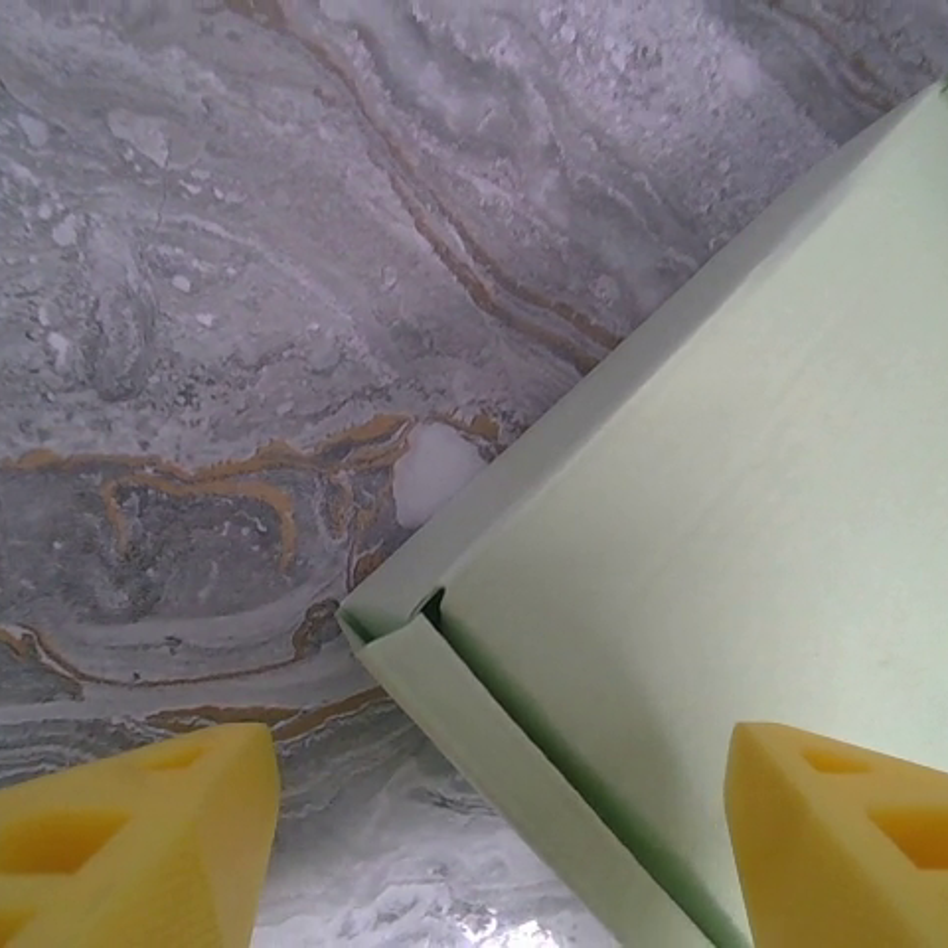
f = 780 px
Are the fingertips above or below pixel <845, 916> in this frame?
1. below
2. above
2
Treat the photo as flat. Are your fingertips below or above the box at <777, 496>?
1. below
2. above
1
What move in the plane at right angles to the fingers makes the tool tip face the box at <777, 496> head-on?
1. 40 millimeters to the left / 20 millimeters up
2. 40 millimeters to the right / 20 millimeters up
2
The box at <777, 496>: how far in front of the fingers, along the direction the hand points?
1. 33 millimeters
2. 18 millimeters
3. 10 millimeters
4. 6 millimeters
1
